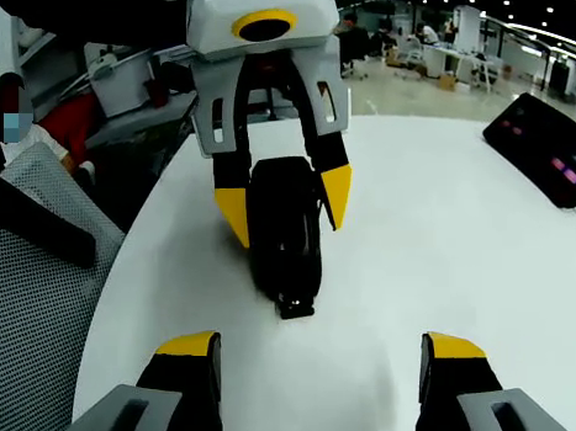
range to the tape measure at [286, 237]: 16.3 centimeters
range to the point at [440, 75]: 290.3 centimeters
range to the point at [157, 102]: 101.4 centimeters
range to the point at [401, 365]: 13.9 centimeters
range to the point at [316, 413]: 12.5 centimeters
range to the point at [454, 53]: 267.4 centimeters
